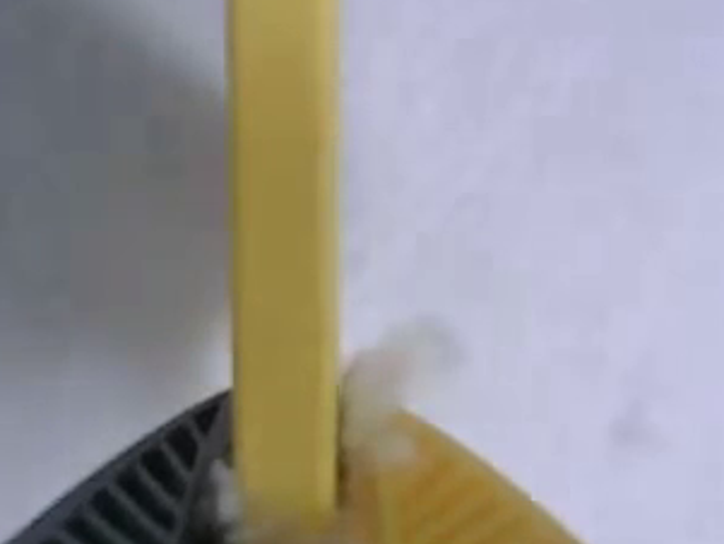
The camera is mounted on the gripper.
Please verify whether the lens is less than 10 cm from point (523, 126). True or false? False.
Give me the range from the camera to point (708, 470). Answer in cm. 15.4
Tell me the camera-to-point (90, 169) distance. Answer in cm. 13.0
